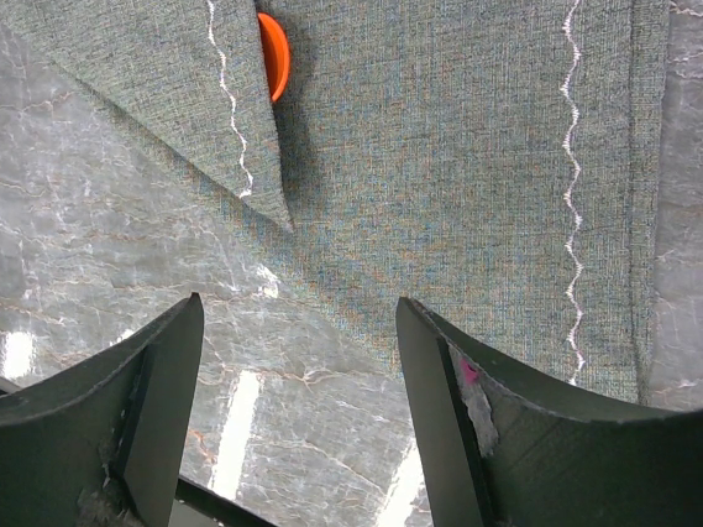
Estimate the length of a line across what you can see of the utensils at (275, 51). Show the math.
Actual span ≈ 3.4 cm
Edge pixels: (270, 15), (282, 91)
Span in pixels = sqrt((282 - 270)^2 + (91 - 15)^2) = 77 px
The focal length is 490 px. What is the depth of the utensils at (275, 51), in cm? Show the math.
Depth = focal length * actual span / span in pixels = 490 * 3.4 / 77 = 21.6 cm
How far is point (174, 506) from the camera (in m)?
0.346
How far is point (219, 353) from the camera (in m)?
0.294
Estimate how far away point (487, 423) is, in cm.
7.8
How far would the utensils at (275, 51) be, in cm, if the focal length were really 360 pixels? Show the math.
Depth = focal length * actual span / span in pixels = 360 * 3.4 / 77 = 15.9 cm
